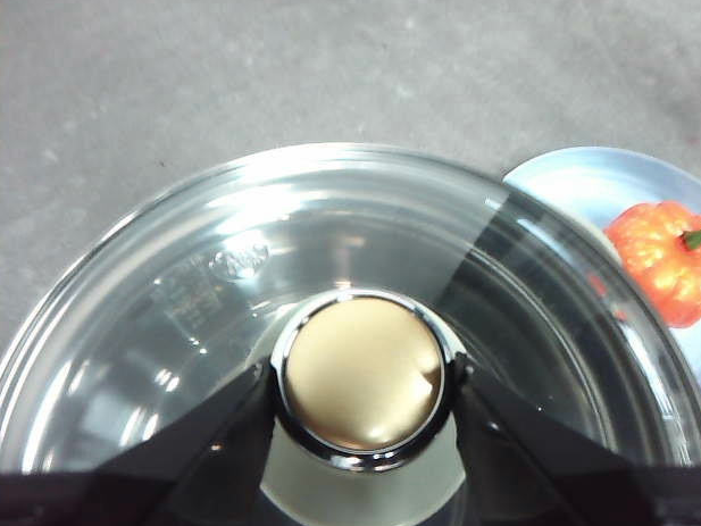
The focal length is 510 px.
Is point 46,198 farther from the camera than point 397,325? yes
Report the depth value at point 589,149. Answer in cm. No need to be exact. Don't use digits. thirty-eight centimetres
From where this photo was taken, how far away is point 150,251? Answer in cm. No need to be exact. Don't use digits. twenty-one centimetres
